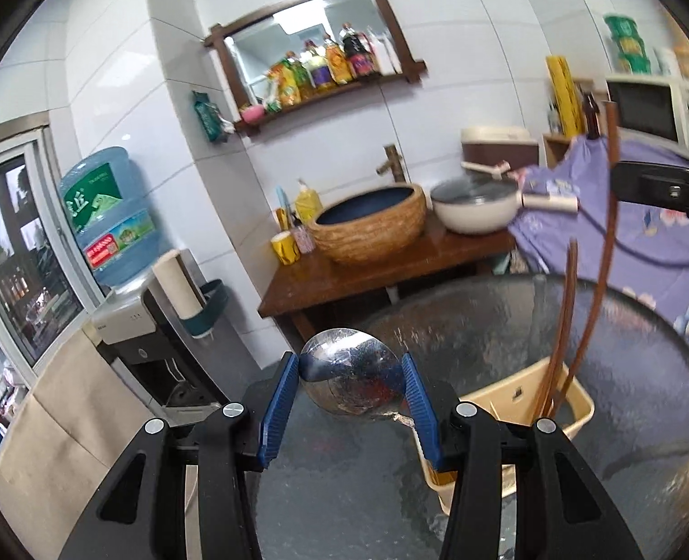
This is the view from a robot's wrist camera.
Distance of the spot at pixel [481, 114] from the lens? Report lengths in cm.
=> 89.2 centimeters
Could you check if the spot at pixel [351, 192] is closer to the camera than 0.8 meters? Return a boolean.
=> false
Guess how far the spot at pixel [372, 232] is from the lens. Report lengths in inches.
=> 28.4 inches
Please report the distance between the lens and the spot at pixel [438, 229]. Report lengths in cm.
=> 85.5 centimeters
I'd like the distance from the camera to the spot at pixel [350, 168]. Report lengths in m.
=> 1.043 meters
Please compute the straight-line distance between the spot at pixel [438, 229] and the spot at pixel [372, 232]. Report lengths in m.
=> 0.269 meters
